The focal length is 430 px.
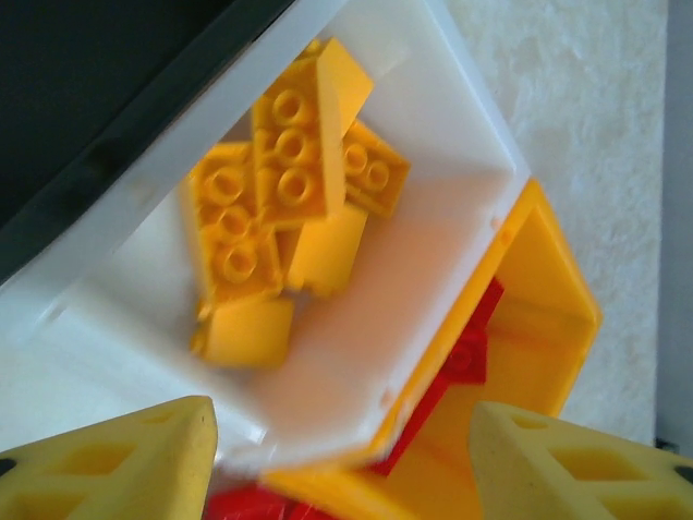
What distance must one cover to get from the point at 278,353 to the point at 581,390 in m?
0.357

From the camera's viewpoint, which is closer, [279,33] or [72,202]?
[72,202]

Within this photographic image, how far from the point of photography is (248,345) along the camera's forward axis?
19.0 cm

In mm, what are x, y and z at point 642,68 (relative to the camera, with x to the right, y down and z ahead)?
(294, -190, 426)

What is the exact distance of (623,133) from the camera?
419 millimetres

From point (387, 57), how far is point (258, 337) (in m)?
0.134

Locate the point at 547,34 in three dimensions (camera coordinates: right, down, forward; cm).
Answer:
(15.4, -17.3, 32.9)

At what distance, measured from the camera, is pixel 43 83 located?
5.98 inches

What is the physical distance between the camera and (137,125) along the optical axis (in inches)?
4.09

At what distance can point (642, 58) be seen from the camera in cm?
42.4

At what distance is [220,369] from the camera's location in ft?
0.619

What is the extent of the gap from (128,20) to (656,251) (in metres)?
0.561

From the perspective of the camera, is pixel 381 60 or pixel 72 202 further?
pixel 381 60

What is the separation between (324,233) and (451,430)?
149 mm

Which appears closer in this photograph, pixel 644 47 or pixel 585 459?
pixel 585 459

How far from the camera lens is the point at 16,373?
0.157m

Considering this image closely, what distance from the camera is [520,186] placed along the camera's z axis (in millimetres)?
195
